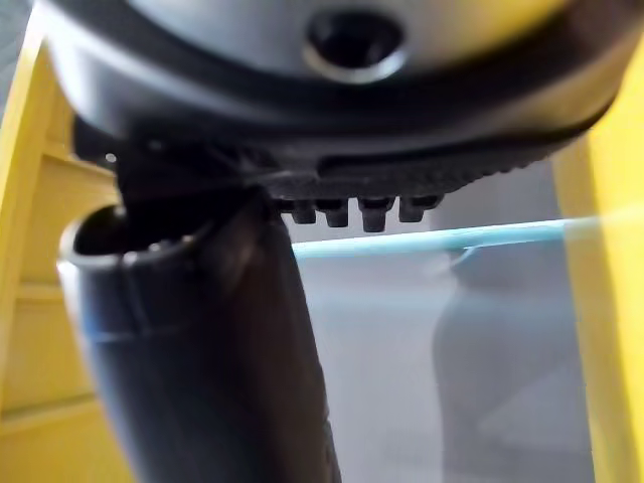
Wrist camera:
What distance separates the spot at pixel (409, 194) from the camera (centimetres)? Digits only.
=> 7.4
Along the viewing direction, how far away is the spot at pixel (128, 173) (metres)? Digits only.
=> 0.061
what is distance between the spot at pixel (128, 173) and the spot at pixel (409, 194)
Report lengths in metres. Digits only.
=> 0.061
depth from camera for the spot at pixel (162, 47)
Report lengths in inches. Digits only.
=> 2.0
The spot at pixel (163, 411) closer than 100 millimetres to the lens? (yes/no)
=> yes
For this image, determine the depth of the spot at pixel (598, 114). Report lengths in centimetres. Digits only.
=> 6.3
